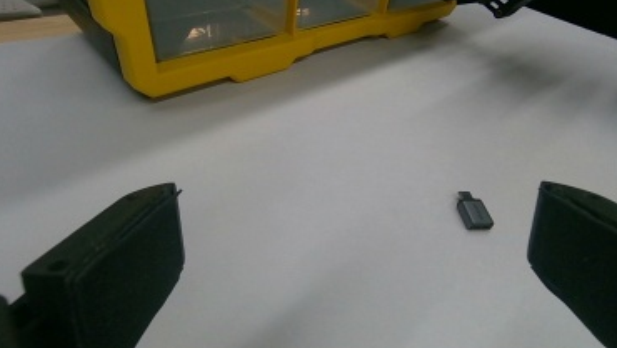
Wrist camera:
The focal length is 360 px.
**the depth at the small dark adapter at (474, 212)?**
8.0 in

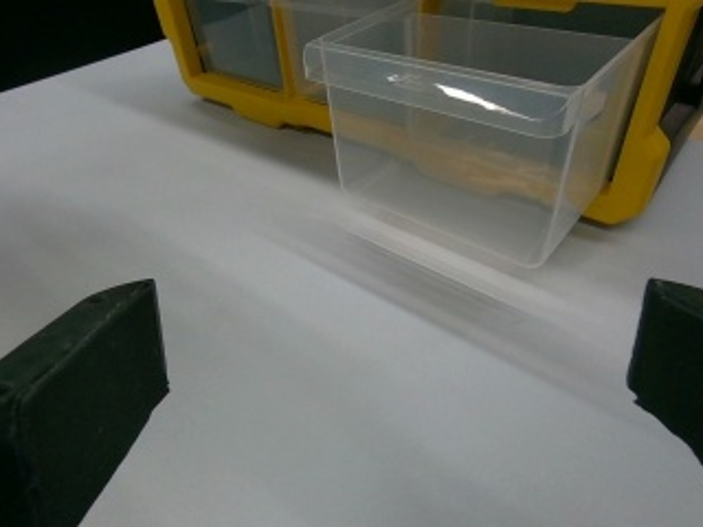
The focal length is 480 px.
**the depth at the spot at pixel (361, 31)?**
8.9 in

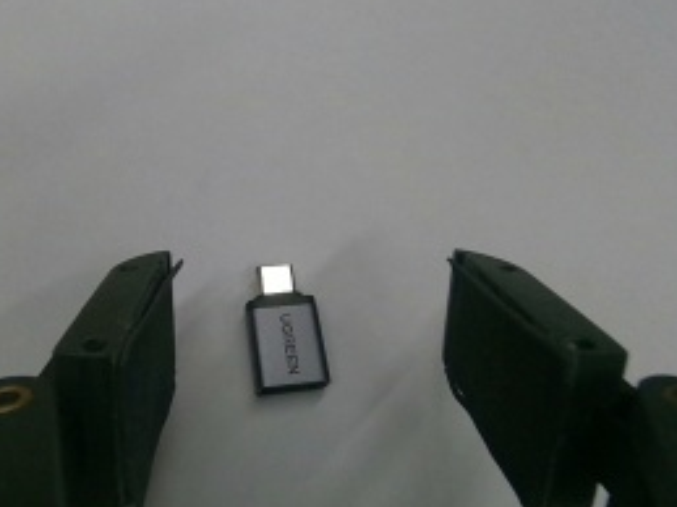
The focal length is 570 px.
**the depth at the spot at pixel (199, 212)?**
5.0 in

